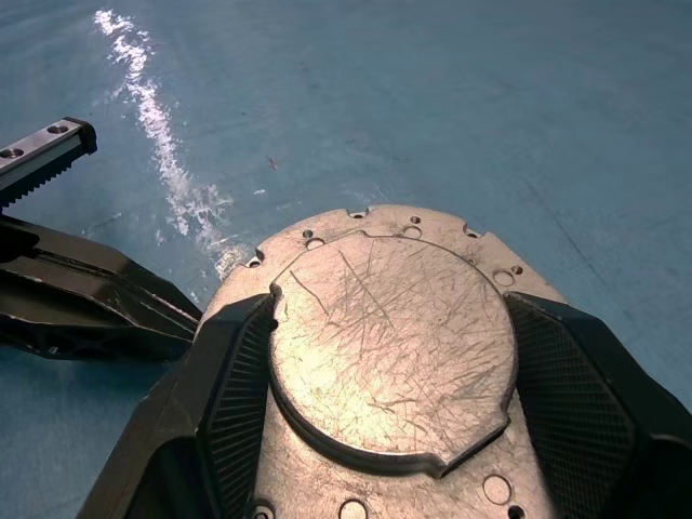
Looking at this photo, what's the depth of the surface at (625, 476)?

62 mm

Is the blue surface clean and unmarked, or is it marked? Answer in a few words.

Marked, with a whitish streak

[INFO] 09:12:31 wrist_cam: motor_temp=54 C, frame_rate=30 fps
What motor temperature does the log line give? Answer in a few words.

54 C

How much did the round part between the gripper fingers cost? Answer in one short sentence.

I can't tell its price from the photo.

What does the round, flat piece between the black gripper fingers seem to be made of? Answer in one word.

Metal

